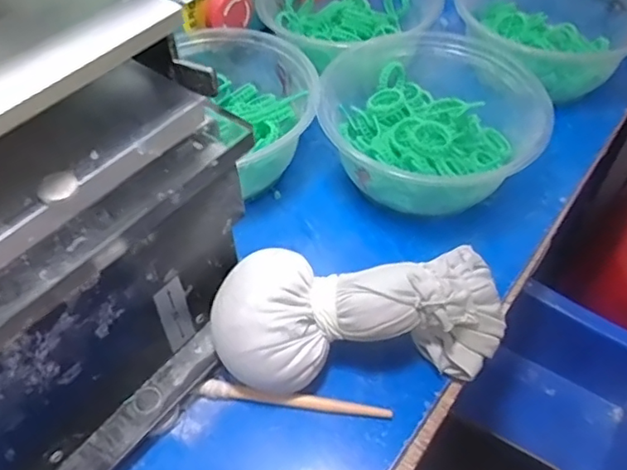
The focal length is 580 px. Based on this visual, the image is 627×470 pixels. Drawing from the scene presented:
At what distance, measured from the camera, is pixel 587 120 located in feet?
1.367

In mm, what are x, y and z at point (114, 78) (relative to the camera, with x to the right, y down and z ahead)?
(-74, -58, 212)

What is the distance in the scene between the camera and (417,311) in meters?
0.273

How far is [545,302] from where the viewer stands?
1.308 ft

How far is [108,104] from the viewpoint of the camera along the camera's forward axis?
0.203 m

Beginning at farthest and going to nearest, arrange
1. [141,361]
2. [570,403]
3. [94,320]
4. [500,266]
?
[570,403] → [500,266] → [141,361] → [94,320]

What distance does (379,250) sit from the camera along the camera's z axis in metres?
0.350

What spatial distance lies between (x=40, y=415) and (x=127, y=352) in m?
0.041

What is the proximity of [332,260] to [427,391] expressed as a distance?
0.307 feet

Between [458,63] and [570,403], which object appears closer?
[458,63]

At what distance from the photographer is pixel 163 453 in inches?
10.89

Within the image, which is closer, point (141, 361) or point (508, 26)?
point (141, 361)

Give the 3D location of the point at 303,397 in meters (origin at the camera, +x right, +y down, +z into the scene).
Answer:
(-0.005, 0.079, 0.287)

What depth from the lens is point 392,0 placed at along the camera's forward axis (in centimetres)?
45.9

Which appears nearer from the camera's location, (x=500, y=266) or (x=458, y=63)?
(x=500, y=266)

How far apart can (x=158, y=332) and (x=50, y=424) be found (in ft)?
0.186

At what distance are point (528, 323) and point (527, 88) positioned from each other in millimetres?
172

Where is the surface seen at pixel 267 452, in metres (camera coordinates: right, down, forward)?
(-0.022, 0.101, 0.275)

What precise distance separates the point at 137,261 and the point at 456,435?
0.282 metres

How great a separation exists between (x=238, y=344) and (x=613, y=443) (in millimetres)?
302

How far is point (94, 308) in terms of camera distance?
0.715ft

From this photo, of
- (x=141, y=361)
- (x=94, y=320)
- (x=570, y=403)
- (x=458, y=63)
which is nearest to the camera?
(x=94, y=320)

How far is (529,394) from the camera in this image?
43.5cm
